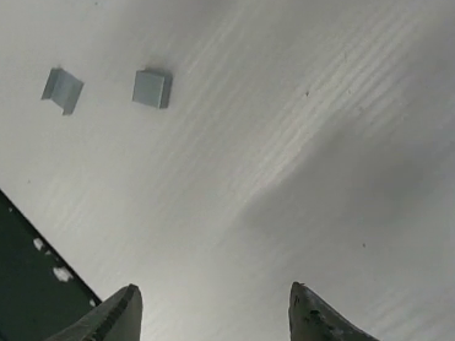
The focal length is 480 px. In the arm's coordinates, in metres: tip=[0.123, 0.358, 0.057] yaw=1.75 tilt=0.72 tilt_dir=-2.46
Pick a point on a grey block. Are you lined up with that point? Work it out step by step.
Grey block: pixel (61, 88)
Where the gripper would land if it went straight down: (259, 257)
Gap right in the picture: about -0.088 m
Gap up in the picture: about 0.063 m
Picture right, in the arm's axes = (cos(yaw), sin(yaw)) = (cos(1.75), sin(1.75)) = (-0.178, 0.984)
Picture up, in the arm's axes = (-sin(yaw), cos(yaw)) = (-0.984, -0.178)
Move = gap right * picture right + gap up * picture up = -0.088 * (-0.178, 0.984) + 0.063 * (-0.984, -0.178) = (-0.046, -0.098) m
New position = tip + move = (0.123, 0.358) + (-0.046, -0.098) = (0.077, 0.260) m
Length of the move = sqrt((-0.046)^2 + (-0.098)^2) = 0.108 m
Lined up (within 0.02 m)? 0.108 >= 0.02, so no
